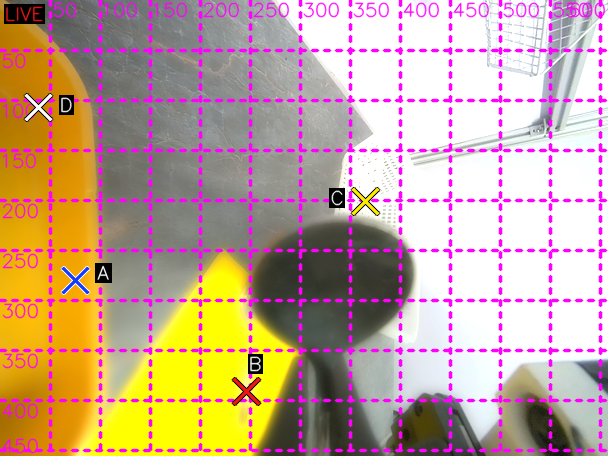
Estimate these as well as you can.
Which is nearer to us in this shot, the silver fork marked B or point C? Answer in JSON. {"estimate": "silver fork marked B"}
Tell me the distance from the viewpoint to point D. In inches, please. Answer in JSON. {"estimate_in": 6.8}
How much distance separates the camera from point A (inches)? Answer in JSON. {"estimate_in": 6.3}
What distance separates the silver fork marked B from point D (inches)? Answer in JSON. {"estimate_in": 12.0}
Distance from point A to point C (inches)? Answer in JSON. {"estimate_in": 14.2}
